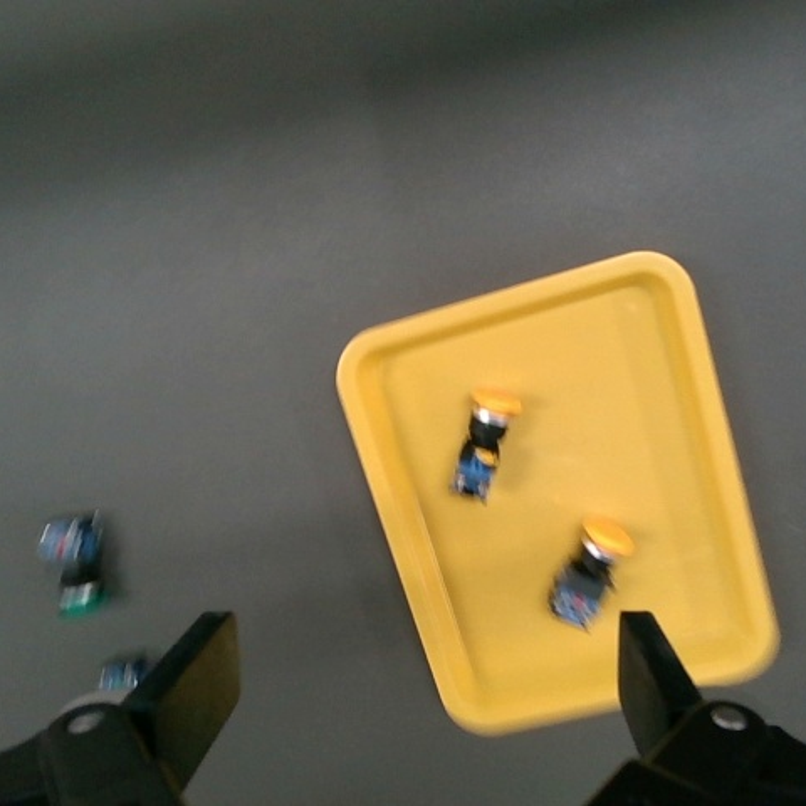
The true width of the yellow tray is 270 mm.
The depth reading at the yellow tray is 510 mm.
